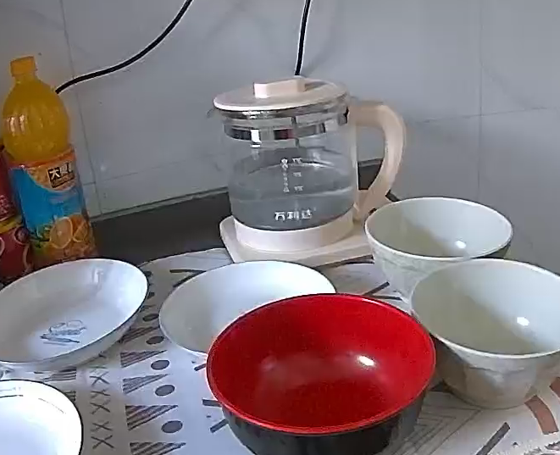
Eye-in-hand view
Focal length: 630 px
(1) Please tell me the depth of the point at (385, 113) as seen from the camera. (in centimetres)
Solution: ~70.0 centimetres.
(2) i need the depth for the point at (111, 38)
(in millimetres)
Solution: ~742 millimetres.
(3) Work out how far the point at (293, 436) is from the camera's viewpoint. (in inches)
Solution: ~14.7 inches.
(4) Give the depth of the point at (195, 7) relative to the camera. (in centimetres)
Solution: ~75.8 centimetres.
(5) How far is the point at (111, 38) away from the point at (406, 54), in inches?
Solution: ~15.8 inches.
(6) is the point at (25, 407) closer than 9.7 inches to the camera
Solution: No.
